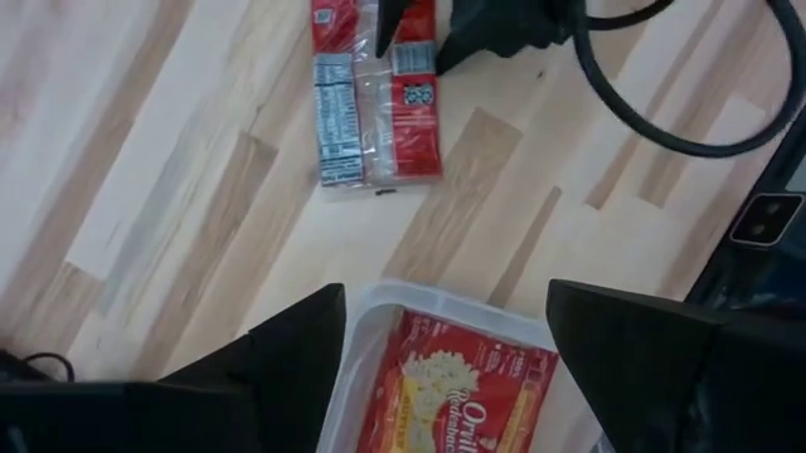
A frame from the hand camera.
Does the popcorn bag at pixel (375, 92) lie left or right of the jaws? left
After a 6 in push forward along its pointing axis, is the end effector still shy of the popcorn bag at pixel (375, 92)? yes
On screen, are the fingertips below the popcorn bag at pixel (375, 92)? yes
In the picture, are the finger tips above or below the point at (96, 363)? above
